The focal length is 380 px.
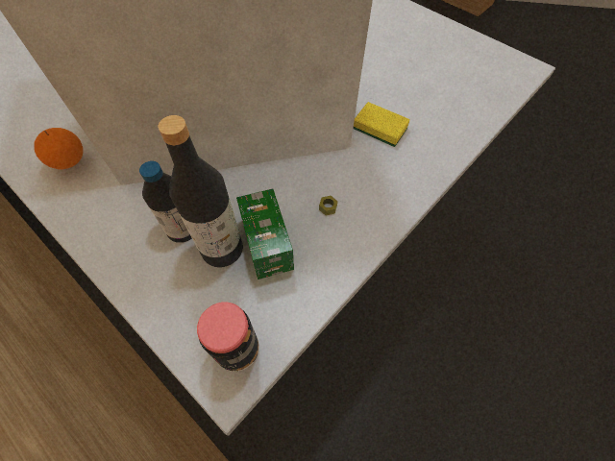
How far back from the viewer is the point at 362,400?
4.463ft

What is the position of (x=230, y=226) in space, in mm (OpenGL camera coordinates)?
(-120, 7, -585)

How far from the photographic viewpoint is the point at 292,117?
69.8cm

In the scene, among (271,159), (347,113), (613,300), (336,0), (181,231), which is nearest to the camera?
(336,0)

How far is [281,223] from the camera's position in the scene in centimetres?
62.3

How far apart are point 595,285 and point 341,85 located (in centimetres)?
155.7

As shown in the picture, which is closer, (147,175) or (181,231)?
(147,175)

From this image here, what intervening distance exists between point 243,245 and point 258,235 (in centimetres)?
8.7

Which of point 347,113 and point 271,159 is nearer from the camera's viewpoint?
point 347,113

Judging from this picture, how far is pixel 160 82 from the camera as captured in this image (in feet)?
1.900

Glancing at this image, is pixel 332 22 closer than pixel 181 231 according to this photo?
Yes

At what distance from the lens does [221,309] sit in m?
0.493

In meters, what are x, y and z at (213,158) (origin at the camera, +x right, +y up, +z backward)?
(-0.185, 0.141, -0.746)

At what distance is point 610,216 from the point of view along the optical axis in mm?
1764

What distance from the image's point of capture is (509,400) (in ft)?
4.471

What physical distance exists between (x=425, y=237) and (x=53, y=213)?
1411 millimetres

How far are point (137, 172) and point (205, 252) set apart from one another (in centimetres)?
24.6

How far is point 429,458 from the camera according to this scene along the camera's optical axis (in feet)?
4.171

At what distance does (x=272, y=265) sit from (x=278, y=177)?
220 millimetres

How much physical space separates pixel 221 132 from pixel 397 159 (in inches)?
14.24

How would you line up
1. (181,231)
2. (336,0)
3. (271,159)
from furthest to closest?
1. (271,159)
2. (181,231)
3. (336,0)

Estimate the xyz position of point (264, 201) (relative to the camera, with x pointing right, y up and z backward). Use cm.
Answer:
(-7.3, 5.0, -64.5)

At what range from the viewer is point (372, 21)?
104.0 cm
